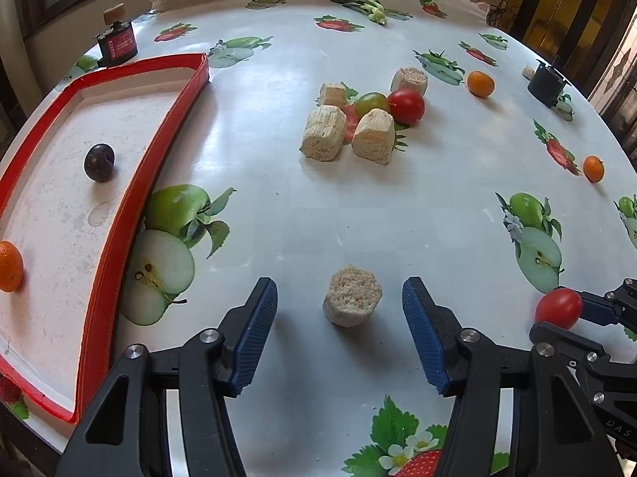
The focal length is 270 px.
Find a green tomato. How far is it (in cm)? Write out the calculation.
Pixel: (372, 102)
Edge pixels: (354, 108), (387, 101)
Apparent size = √((387 - 354)² + (108 - 101)²) = 34 px
Physical size ≈ 2.6 cm
Depth = focal length · physical size / apparent size = 270 · 2.6 / 34 = 20.6 cm
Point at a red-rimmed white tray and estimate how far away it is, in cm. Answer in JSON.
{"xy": [146, 170], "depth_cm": 13.2}
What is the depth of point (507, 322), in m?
0.135
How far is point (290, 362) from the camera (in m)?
0.113
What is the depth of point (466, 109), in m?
0.256
